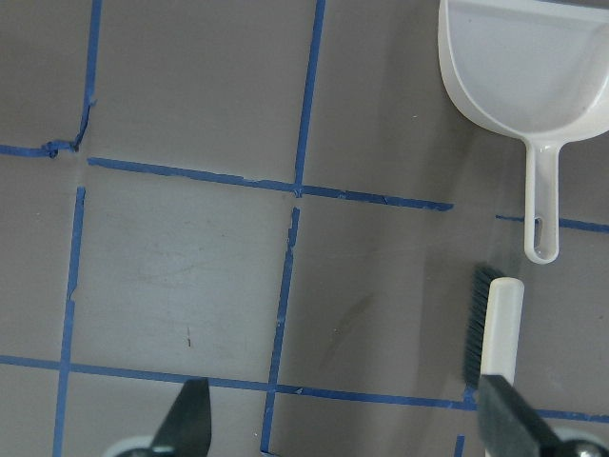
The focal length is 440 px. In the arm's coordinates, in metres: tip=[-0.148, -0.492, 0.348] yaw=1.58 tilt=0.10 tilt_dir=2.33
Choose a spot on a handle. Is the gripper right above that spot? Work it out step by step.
Handle: at (542, 154)
Going straight down, the gripper lands at: (299, 265)
Gap right in the image ≈ 0.253 m
Gap up in the image ≈ 0.117 m
Image right, in the arm's axes = (cos(yaw), sin(yaw)) = (cos(1.58), sin(1.58)) = (-0.009, 1.000)
Image up, in the arm's axes = (-sin(yaw), cos(yaw)) = (-1.000, -0.009)
Move = gap right · image right + gap up · image up = 0.253 · (-0.009, 1.000) + 0.117 · (-1.000, -0.009) = (-0.119, 0.252) m
Target = tip + move = (-0.148, -0.492) + (-0.119, 0.252) = (-0.267, -0.240) m
Length of the move = √((-0.119)² + 0.252²) = 0.279 m
Lined up (within 0.02 m)? 0.279 ≥ 0.02, so no
